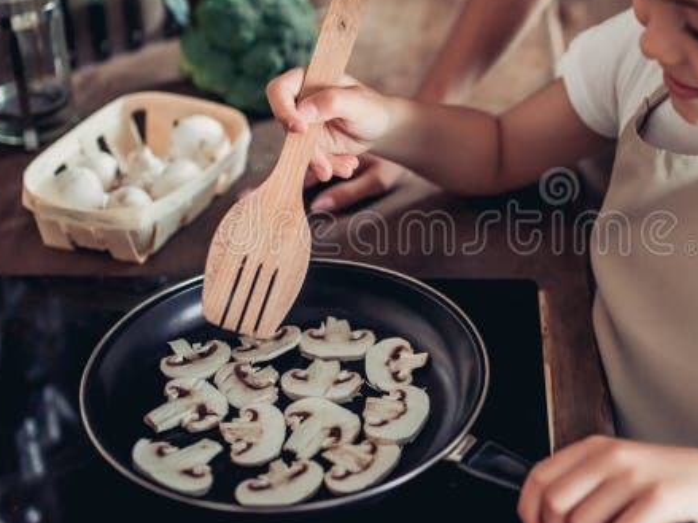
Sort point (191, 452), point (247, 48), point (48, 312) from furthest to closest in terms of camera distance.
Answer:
point (247, 48) → point (48, 312) → point (191, 452)

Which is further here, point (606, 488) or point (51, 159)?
point (51, 159)

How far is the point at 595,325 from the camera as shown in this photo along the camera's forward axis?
1.00 meters

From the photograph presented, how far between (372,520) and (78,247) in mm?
454

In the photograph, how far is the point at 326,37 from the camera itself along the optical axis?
3.10ft

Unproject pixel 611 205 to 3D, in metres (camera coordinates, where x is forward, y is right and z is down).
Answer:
(1.00, 0.22, -0.05)

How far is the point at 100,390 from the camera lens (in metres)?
0.93

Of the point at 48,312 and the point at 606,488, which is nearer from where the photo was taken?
the point at 606,488

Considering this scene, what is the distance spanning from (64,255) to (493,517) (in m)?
0.51

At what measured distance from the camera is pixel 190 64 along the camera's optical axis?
1362mm

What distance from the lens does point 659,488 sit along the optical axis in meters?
0.72

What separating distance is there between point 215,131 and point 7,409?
15.1 inches

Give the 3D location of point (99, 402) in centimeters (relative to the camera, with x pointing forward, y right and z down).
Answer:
(91, -18, 10)

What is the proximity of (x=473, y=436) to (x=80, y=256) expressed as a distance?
468mm

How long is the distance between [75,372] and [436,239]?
0.35m

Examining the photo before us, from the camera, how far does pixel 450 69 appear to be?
1261mm

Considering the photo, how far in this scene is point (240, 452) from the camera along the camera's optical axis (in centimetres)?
87

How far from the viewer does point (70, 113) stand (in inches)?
52.5

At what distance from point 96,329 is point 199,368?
0.36 feet

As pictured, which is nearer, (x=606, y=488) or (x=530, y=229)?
(x=606, y=488)

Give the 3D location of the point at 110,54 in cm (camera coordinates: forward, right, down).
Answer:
(148, -29, -25)

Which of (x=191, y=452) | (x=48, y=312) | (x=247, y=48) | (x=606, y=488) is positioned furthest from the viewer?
(x=247, y=48)

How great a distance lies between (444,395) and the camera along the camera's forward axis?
0.93 meters
